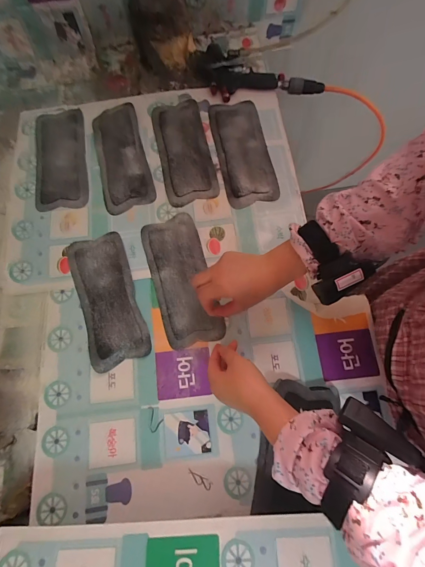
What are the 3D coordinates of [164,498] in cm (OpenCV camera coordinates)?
(-6.8, 30.3, 39.4)

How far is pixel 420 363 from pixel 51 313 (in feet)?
1.696

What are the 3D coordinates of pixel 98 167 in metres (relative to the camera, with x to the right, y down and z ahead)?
(-0.215, -0.220, 0.529)

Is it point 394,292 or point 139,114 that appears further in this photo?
point 139,114

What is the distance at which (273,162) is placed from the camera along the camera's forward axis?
0.522 meters

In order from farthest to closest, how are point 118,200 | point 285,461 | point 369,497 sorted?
point 118,200 → point 285,461 → point 369,497

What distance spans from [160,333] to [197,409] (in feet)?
0.426

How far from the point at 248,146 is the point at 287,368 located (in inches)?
15.75

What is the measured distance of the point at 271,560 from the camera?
335 millimetres

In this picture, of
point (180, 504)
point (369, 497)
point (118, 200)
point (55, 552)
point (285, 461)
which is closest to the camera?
point (369, 497)

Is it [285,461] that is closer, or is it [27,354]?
[285,461]

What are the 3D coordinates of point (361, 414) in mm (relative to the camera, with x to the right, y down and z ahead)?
(147, 129, 275)

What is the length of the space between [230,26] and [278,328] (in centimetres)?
63.5

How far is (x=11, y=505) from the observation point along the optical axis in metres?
0.370

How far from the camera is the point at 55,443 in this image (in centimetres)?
40.5

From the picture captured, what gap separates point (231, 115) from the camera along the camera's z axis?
54.1 centimetres

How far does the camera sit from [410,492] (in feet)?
0.710

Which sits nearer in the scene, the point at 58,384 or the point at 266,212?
the point at 58,384

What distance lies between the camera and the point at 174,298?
459mm

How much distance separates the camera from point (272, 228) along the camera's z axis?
0.495 m

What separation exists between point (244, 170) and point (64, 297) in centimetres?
38.5

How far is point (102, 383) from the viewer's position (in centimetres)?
43.3

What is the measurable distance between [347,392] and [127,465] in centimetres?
34.4
